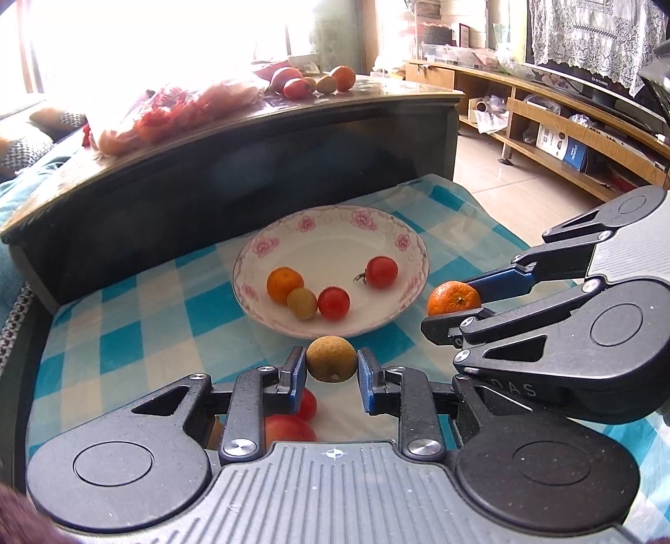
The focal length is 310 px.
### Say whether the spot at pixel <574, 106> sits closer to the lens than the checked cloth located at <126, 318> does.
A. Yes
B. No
B

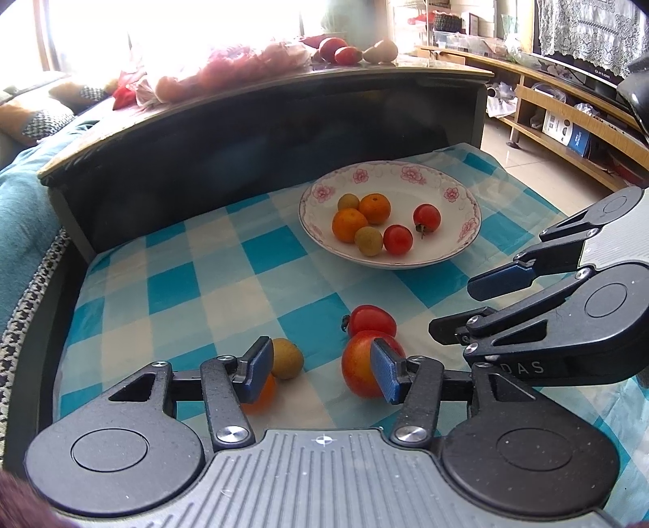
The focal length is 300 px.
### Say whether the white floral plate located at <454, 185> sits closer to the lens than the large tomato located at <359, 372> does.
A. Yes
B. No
B

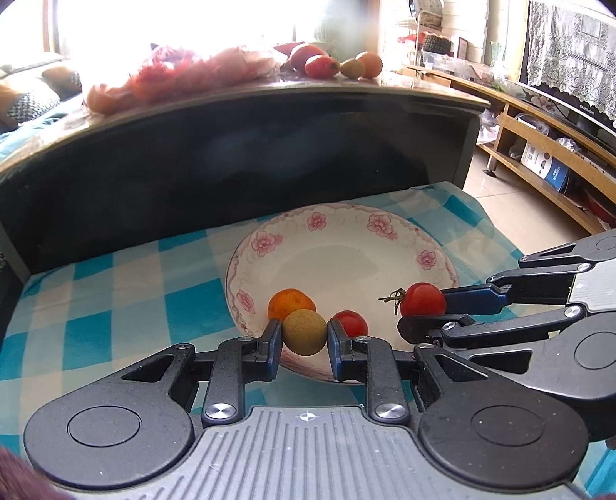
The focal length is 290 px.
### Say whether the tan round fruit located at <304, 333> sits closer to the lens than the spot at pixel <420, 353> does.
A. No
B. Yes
A

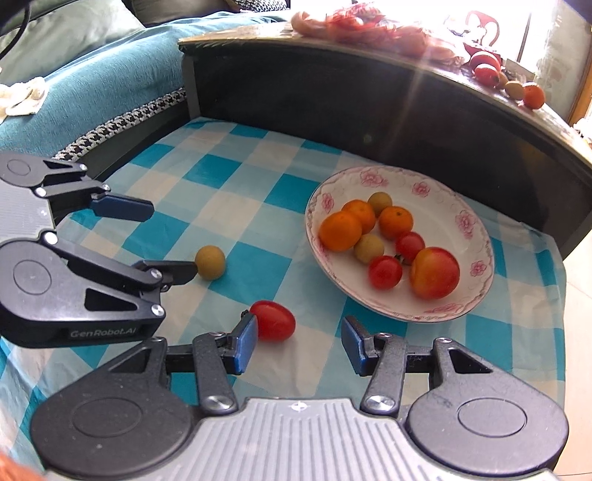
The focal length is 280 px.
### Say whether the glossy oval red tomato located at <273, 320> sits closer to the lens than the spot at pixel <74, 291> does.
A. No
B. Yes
A

